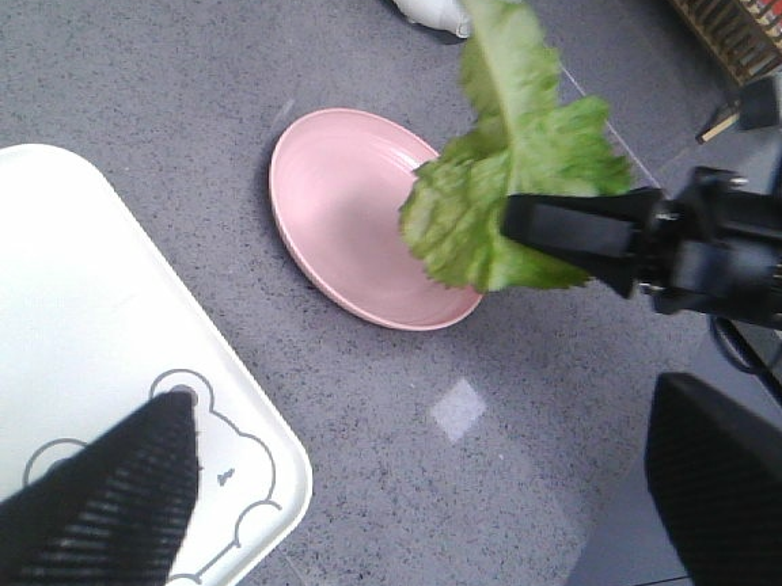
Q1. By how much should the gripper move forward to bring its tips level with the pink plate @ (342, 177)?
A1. 42.6 cm

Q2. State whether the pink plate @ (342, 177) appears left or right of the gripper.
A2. Left

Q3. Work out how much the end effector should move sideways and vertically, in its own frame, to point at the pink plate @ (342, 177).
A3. Left by 5.4 cm; down by 6.6 cm

